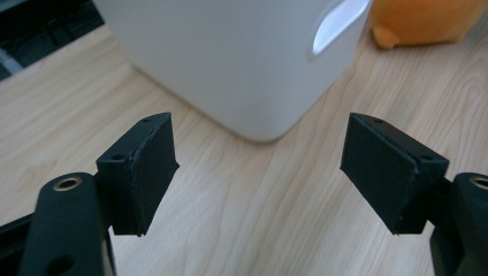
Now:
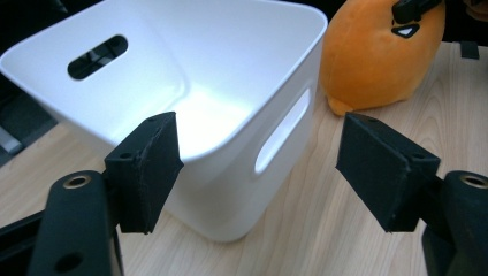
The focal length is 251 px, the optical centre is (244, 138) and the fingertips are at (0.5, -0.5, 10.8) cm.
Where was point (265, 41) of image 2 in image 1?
out of view
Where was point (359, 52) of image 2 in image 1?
out of view
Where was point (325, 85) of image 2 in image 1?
[375, 11]
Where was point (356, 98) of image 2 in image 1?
[406, 26]
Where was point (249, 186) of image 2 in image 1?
[305, 65]
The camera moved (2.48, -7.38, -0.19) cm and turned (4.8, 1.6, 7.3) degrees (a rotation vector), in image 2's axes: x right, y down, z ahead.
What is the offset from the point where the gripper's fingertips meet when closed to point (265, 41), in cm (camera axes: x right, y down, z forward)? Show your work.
In image 1: out of view, so can't triangulate
Estimated depth ≈ 25.9 cm
Right of the camera = (x − centre x) × depth ÷ focal length = (265 − 244) × 25.9 ÷ 251 = 2.2 cm
Down from the camera = (y − centre y) × depth ÷ focal length = (41 − 138) × 25.9 ÷ 251 = -10.0 cm
From the fingertips = (right, down, depth) − fingertips = (2.2, -10.0, 25.9) − (0.5, -0.5, 10.8) = (1.7, -9.5, 15.1) cm
Between the fingers? no
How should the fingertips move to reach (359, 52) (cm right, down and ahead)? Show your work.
In image 1: out of view, so can't triangulate
Estimated depth ≈ 25.9 cm
Right of the camera ≈ 12.0 cm
Down from the camera ≈ -9.0 cm
From the fingertips = (right, down, depth) − fingertips = (12.0, -9.0, 25.9) − (0.5, -0.5, 10.8) = (11.5, -8.5, 15.1) cm
Between the fingers? no
